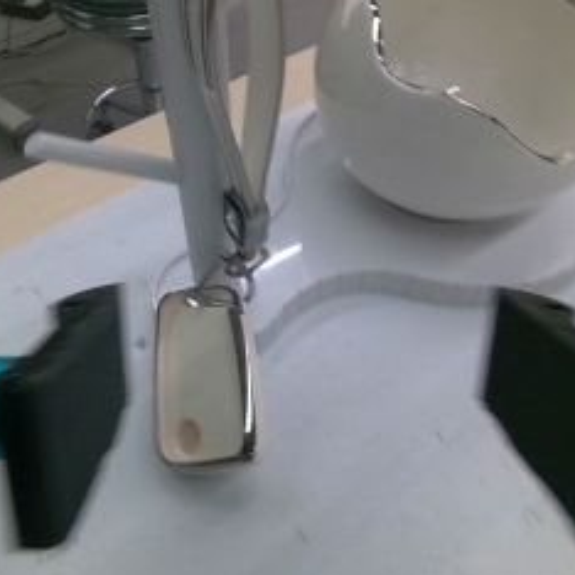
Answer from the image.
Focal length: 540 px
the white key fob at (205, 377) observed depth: 20.3 centimetres
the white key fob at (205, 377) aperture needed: 3.6 centimetres
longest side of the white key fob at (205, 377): 7.0 centimetres
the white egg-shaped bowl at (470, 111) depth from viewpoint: 18.6 centimetres
